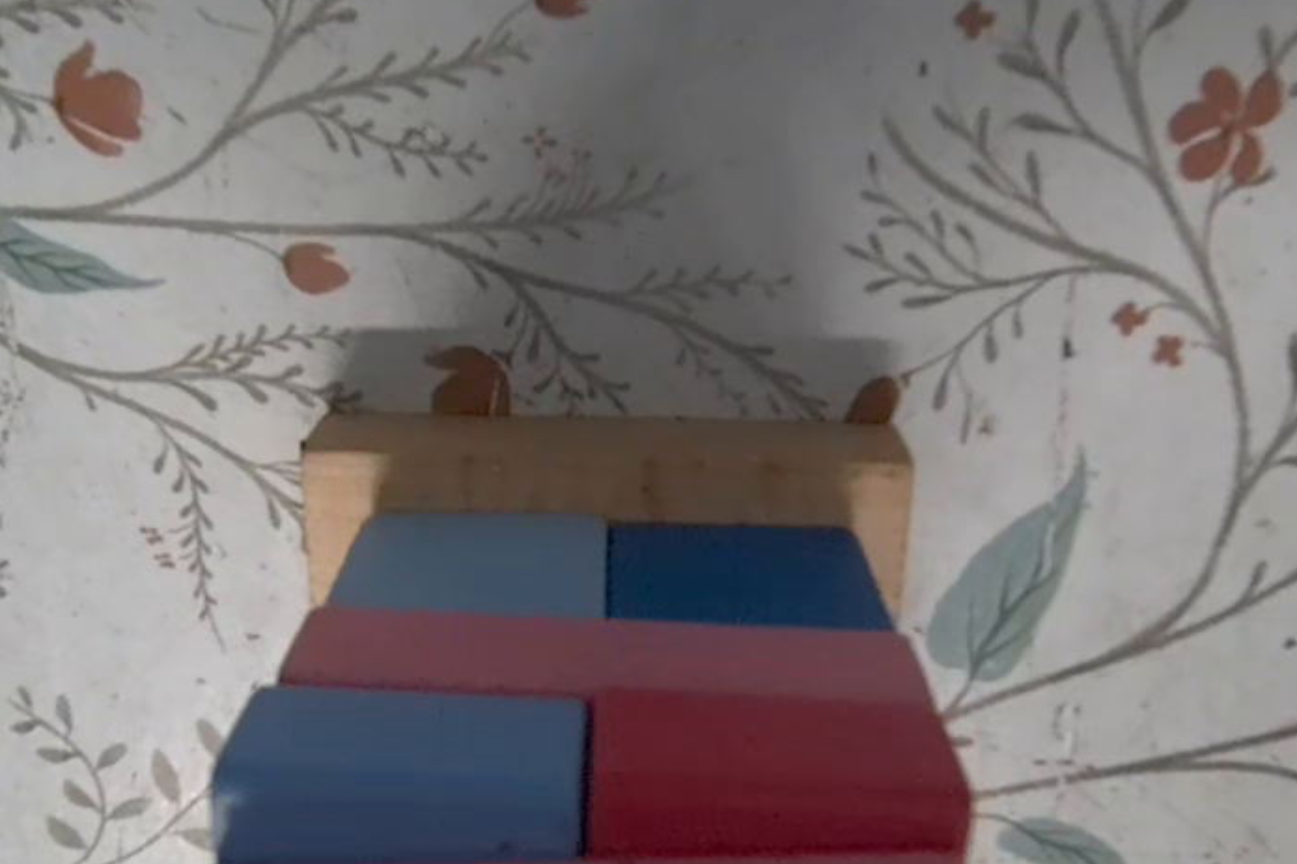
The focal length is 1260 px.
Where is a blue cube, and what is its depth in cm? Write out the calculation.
Position in the image: (361, 779)
Endpoints: (213, 776), (583, 776)
Size in pixels = 583 - 213 = 370 px
Real size ~ 2.9 cm
Distance = focal length * real size / size in pixels = 1260 * 2.9 / 370 = 9.9 cm
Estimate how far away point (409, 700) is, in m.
0.110
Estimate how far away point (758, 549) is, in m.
0.145
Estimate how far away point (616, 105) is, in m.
0.152
